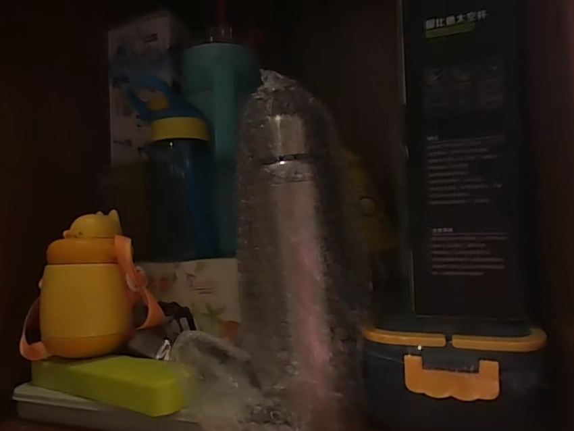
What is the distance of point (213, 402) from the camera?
1.036ft

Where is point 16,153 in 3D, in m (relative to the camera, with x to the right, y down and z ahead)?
(-0.263, -0.061, 0.412)

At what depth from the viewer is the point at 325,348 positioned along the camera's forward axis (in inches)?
11.94

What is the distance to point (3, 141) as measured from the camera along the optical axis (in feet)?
1.312

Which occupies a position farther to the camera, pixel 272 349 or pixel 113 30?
pixel 113 30

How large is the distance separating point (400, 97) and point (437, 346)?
0.183 metres

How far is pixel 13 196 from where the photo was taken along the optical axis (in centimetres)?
41.1

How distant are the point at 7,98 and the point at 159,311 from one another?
249mm

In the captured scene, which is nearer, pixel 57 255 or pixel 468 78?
pixel 468 78

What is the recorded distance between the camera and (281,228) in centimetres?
32.6

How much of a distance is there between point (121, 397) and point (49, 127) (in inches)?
11.25

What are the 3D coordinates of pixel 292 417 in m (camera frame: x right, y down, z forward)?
(0.003, 0.139, 0.293)

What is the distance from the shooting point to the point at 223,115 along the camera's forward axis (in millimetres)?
449

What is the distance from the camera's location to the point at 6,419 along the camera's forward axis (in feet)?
1.286

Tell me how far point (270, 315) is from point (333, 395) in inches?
2.85

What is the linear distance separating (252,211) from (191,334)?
0.109 meters

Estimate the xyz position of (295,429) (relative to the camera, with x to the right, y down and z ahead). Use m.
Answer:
(0.006, 0.145, 0.288)

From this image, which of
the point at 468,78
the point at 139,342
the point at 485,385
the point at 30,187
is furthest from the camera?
the point at 30,187

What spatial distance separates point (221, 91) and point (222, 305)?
0.721 feet

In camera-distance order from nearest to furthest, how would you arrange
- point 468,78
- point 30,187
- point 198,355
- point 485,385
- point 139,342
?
point 485,385 → point 468,78 → point 198,355 → point 139,342 → point 30,187

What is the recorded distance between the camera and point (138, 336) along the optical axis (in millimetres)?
388

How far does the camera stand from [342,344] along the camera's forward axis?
307mm

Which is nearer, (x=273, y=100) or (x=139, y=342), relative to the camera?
(x=273, y=100)
